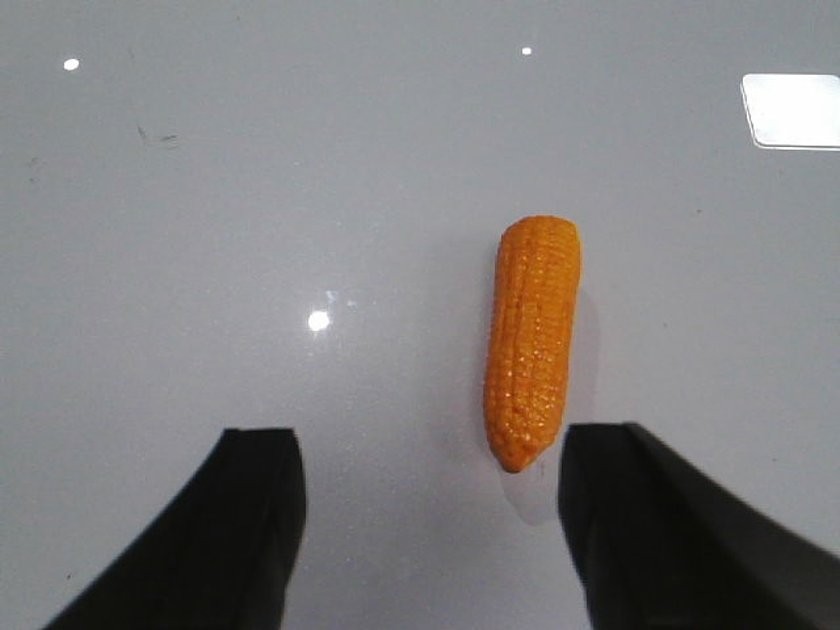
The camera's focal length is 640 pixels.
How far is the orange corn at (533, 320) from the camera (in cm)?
32.9
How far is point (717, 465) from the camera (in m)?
0.308
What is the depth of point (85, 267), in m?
0.390
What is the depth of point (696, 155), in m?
0.412
